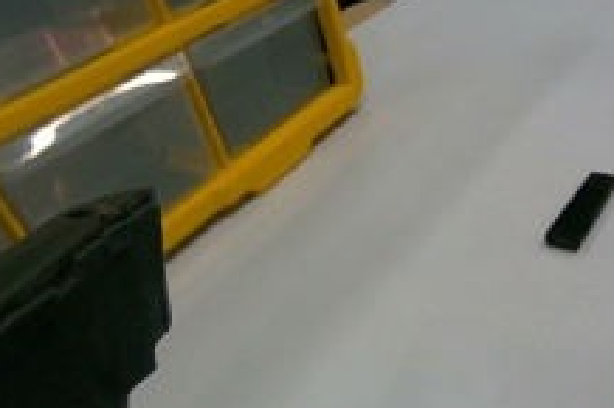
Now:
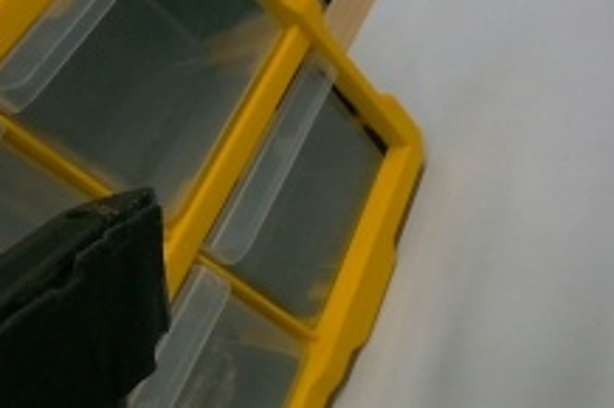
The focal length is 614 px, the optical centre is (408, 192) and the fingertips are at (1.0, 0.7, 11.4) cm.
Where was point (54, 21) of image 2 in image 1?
out of view
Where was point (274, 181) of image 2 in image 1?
[249, 37]
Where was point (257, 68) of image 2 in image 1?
out of view
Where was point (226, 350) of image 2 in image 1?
[151, 134]
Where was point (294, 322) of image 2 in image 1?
[219, 143]
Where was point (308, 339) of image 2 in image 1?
[221, 164]
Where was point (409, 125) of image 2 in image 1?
[357, 71]
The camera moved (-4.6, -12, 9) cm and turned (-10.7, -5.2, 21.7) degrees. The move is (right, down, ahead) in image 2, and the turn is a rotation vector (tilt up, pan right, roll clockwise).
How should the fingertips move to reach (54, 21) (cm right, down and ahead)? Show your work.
Match in image 1: out of view, so can't triangulate
Depth ≈ 20.2 cm
Right of the camera ≈ -11.8 cm
Down from the camera ≈ -5.7 cm
From the fingertips = (right, down, depth) - fingertips = (-11.8, -5.7, 20.2) - (1.0, 0.7, 11.4) = (-12.8, -6.4, 8.8) cm
Between the fingers? no
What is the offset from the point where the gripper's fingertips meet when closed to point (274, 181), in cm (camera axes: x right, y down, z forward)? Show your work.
Match in image 1: (249, 37)
Lens distortion: small
Corrected for the turn = (249, 37) rotated by (10.7, 5.2, -21.7) degrees = (230, -20)
Disparity in y = -20 - 181 = -201 px
Pixels from centre = -20 - 192 = -212 px
Depth = (focal length * move down - pixels from centre * move ahead) / disparity = (614 * (-12) - (-212) * 9) / (-201) = (-7368 - (-1908)) / (-201) = -5460 / (-201) = 27.2 cm
Right of the camera = (x - centre x) * depth / focal length = (274 - 408) * 27.2 / 614 = -5.9 cm
Down from the camera = (y - centre y) * depth / focal length = (181 - 192) * 27.2 / 614 = -0.5 cm
From the fingertips = (right, down, depth) - fingertips = (-5.9, -0.5, 27.2) - (1.0, 0.7, 11.4) = (-6.9, -1.2, 15.8) cm
Between the fingers? no
